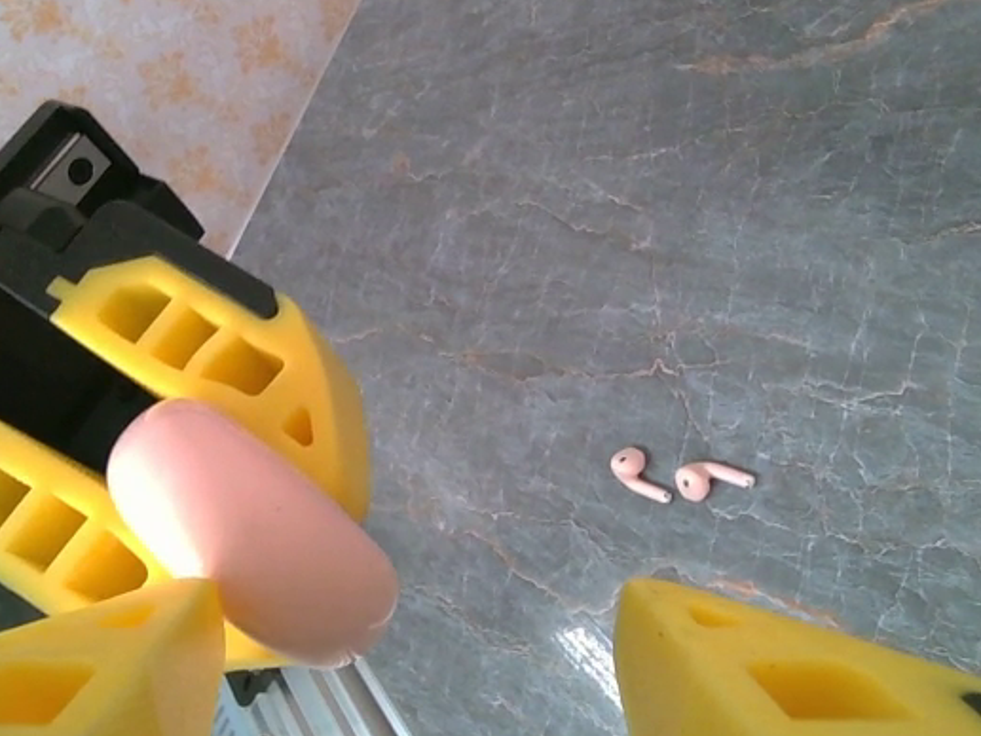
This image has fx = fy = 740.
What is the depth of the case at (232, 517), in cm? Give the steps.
Real size ≈ 4.7 cm
Opposite edges: (129, 427), (374, 640)
Size in pixels = √((374 - 129)² + (640 - 427)²) = 325 px
Depth = focal length · real size / size in pixels = 740 · 4.7 / 325 = 10.7 cm
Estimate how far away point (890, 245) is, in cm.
30.5
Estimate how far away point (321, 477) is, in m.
0.118
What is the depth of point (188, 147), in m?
0.727
